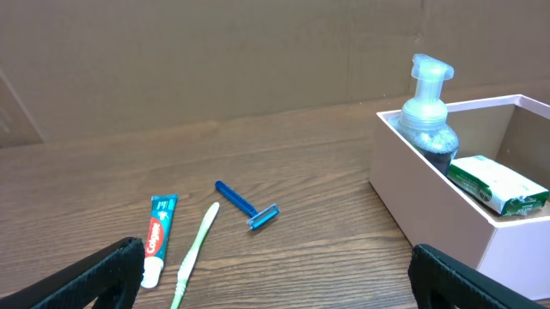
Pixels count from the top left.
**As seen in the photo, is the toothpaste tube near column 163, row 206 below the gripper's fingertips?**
No.

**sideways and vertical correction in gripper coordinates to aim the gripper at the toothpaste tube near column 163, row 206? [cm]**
Aligning the claw with the toothpaste tube near column 163, row 206 in the end effector's frame takes 14.4 cm left and 14.5 cm down.

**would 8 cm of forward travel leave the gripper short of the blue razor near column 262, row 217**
yes

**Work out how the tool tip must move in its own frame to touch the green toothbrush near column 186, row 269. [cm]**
It's 9.1 cm left, 15.8 cm down and 13.3 cm forward in the gripper's frame.

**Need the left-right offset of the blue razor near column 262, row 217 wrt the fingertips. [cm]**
About 1.5 cm left, I think.

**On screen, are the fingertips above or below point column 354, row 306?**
In the photo, the fingertips are above point column 354, row 306.

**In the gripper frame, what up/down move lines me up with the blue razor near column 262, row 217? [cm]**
In the end effector's frame, the vertical correction needed to align with the blue razor near column 262, row 217 is 13.6 cm down.

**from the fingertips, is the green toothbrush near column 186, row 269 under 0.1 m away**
no

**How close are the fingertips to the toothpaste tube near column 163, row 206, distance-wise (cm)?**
roughly 30.2 cm

